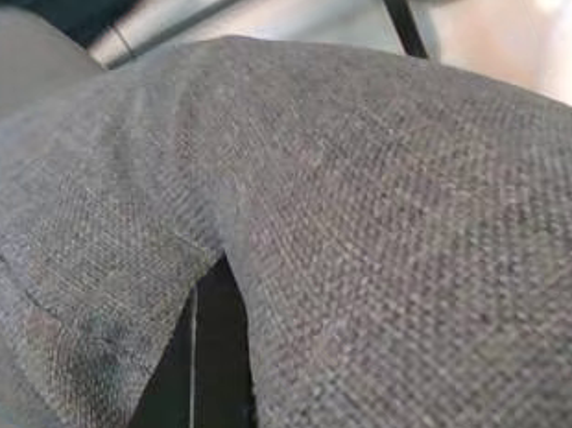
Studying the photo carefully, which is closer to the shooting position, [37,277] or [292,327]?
[292,327]

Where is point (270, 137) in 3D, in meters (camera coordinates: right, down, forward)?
(-0.002, -0.010, 0.099)

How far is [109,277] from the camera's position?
0.111m

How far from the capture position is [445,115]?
0.086 meters

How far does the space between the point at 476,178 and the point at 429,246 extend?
10 mm

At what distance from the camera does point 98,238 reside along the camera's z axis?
114 mm

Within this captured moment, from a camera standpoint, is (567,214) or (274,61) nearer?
(567,214)

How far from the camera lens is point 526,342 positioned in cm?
6.3

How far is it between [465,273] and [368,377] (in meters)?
0.012

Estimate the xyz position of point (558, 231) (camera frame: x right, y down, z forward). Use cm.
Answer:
(2.4, 0.1, 6.9)

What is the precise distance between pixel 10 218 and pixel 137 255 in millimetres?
29

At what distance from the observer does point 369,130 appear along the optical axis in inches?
3.42

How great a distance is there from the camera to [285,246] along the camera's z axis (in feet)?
0.261

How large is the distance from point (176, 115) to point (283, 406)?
0.063m

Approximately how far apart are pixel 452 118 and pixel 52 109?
9.0 centimetres

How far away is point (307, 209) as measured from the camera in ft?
0.265

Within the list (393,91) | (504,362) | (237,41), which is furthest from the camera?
(237,41)

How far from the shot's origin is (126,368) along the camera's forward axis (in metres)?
0.109

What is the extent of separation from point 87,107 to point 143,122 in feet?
0.067

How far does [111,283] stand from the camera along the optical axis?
111mm

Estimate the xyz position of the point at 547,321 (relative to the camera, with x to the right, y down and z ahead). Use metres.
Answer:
(0.021, 0.009, 0.064)

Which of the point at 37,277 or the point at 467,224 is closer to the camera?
the point at 467,224

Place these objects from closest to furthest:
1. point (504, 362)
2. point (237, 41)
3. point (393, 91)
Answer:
point (504, 362) < point (393, 91) < point (237, 41)
